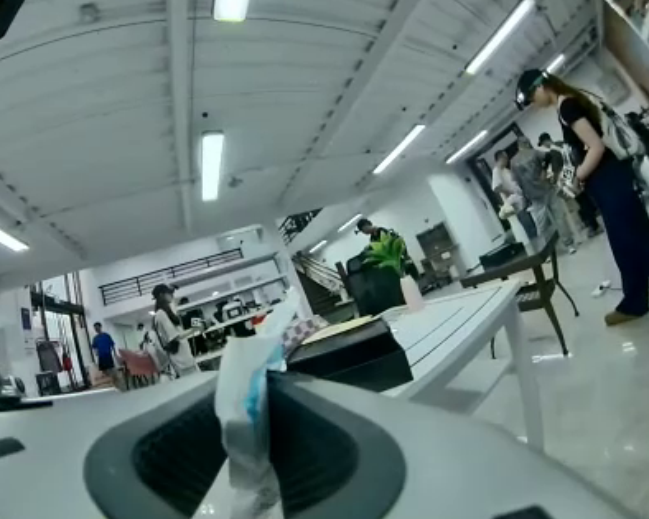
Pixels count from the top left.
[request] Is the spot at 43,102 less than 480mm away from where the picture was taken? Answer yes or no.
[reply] No.
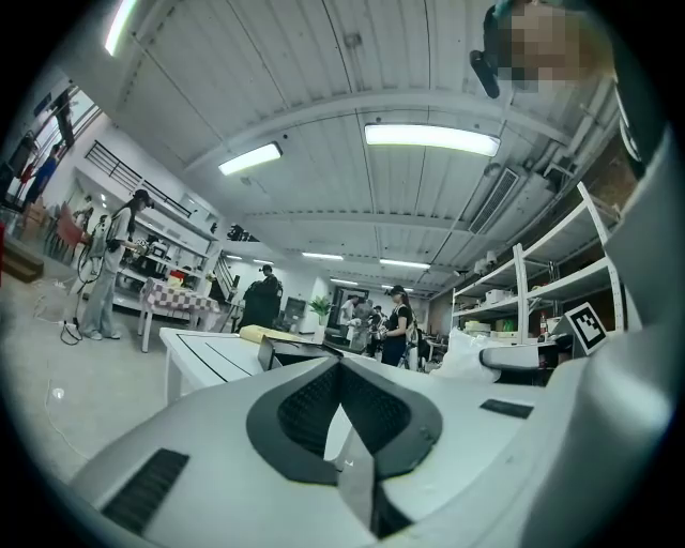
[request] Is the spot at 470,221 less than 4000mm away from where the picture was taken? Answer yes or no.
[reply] Yes.
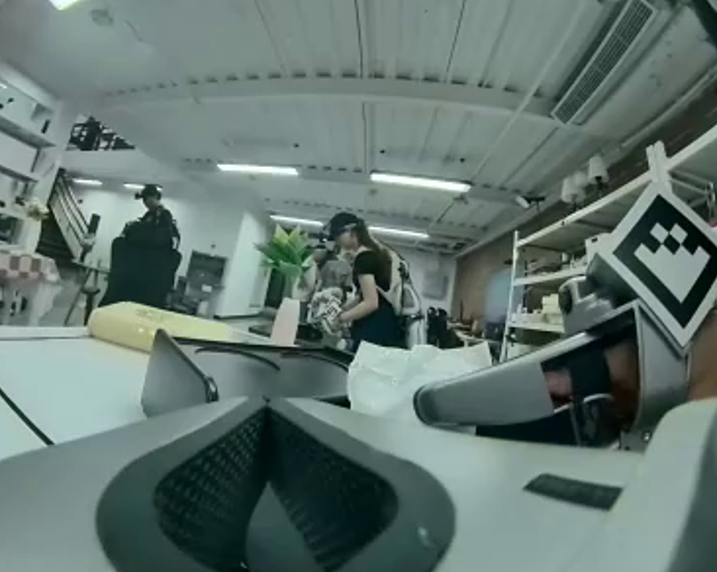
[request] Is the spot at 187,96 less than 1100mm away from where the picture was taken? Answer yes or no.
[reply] No.
